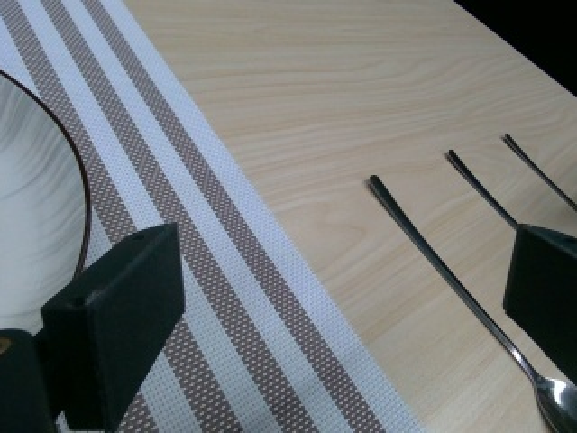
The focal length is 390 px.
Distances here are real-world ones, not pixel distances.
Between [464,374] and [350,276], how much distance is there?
67mm

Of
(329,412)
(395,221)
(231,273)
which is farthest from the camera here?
(395,221)

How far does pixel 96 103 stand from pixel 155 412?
6.01 inches

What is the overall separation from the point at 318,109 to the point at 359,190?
0.072 metres

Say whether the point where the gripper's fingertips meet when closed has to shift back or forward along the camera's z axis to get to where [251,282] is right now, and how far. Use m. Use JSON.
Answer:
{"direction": "forward", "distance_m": 0.055}

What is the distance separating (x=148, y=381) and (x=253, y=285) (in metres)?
0.053

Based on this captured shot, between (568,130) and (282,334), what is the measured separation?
0.410 meters

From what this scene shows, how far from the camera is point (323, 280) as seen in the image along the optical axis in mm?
181

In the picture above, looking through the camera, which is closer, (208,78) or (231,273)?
(231,273)

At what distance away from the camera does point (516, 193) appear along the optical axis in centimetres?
28.5

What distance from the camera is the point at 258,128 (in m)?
0.233

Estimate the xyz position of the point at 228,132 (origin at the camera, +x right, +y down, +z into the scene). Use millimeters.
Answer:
(-34, -47, 222)

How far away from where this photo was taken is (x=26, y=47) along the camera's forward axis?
212 mm

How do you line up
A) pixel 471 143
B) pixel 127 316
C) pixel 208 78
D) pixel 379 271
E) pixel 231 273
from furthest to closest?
pixel 471 143
pixel 208 78
pixel 379 271
pixel 231 273
pixel 127 316

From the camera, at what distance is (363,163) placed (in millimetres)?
246

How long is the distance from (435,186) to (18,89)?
22.7 centimetres

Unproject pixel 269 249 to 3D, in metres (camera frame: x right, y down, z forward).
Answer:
(-0.008, 0.015, 0.182)

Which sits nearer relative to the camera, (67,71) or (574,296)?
(574,296)

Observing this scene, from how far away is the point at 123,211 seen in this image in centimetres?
17.0

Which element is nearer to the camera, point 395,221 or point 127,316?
point 127,316

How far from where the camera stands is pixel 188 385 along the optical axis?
0.135m

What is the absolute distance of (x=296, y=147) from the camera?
9.20 inches

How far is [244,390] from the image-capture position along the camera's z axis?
5.52 inches

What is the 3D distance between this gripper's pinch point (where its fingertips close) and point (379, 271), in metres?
0.090

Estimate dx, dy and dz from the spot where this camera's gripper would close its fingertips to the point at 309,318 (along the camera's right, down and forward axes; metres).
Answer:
(-0.007, 0.036, 0.053)

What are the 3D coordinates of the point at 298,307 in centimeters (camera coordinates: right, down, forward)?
(0.4, 3.9, 16.7)

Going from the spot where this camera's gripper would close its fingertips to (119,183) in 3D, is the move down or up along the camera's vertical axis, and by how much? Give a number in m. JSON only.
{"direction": "up", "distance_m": 0.022}
